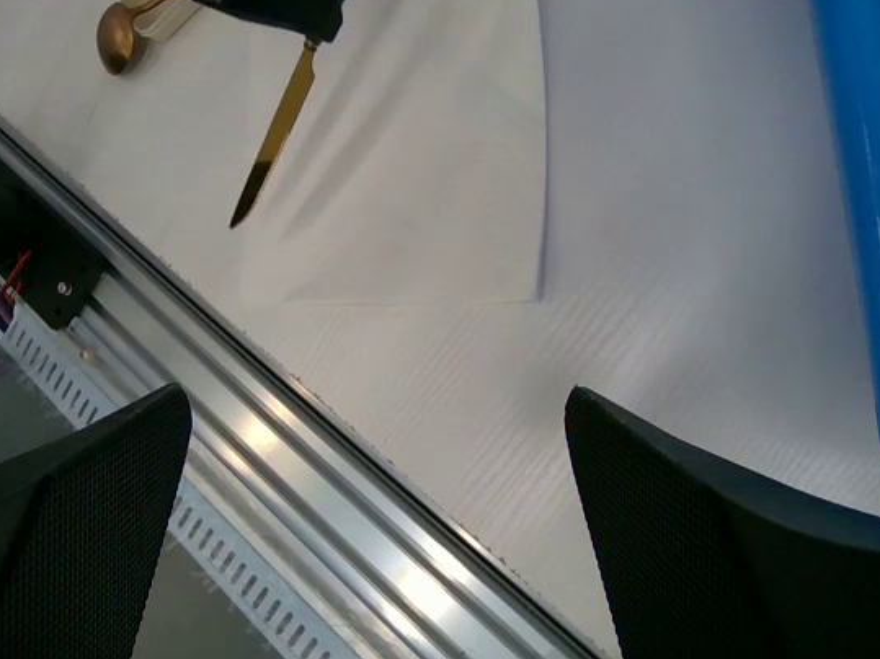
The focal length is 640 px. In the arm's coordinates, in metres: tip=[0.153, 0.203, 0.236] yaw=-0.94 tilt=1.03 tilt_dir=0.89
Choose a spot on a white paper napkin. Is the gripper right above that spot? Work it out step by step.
White paper napkin: pixel (405, 190)
Spot straight below the gripper: (538, 391)
Offset right in the image ≈ -0.077 m
Offset up in the image ≈ 0.120 m
Image right, in the arm's axes = (cos(yaw), sin(yaw)) = (cos(-0.94), sin(-0.94)) = (0.590, -0.808)
Image up, in the arm's axes = (-sin(yaw), cos(yaw)) = (0.808, 0.590)
Move = offset right · image right + offset up · image up = -0.077 · (0.590, -0.808) + 0.120 · (0.808, 0.590) = (0.052, 0.133) m
New position = tip + move = (0.153, 0.203) + (0.052, 0.133) = (0.205, 0.336) m
Distance to move = √(0.052² + 0.133²) = 0.143 m
Lined up (within 0.02 m)? 0.143 ≥ 0.02, so no
